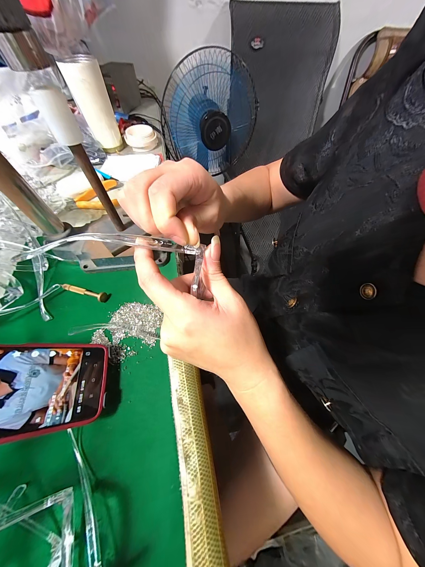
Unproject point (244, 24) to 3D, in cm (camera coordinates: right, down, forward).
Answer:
(12.3, -99.1, 68.6)

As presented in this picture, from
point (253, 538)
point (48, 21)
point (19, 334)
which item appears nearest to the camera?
point (19, 334)

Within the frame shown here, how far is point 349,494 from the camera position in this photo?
154mm

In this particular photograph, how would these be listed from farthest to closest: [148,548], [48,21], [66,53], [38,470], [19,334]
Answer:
[66,53] > [48,21] > [19,334] > [38,470] > [148,548]

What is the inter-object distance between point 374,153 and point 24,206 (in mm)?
413

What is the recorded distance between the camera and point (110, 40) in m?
0.63

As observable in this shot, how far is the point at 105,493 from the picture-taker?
0.18 m

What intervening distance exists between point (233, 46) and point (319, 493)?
1.25m

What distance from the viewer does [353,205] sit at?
176 mm

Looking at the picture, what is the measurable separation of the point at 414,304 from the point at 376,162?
130mm

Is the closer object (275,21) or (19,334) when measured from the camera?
(19,334)

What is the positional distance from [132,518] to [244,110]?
0.95 metres

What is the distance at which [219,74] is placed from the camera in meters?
0.56

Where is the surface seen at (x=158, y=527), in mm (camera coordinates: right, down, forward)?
(-51, 230, 169)

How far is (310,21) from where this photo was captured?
73.2 centimetres

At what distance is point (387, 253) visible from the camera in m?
0.15

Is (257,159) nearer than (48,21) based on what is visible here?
No

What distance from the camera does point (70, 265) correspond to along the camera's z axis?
1.044ft

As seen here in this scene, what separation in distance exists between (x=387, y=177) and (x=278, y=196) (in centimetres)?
19.1

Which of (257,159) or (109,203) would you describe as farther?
(257,159)

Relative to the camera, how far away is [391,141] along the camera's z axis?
155mm

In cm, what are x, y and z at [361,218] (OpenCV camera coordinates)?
(14.0, -6.1, 16.8)

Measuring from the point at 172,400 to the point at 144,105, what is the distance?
99.2 centimetres
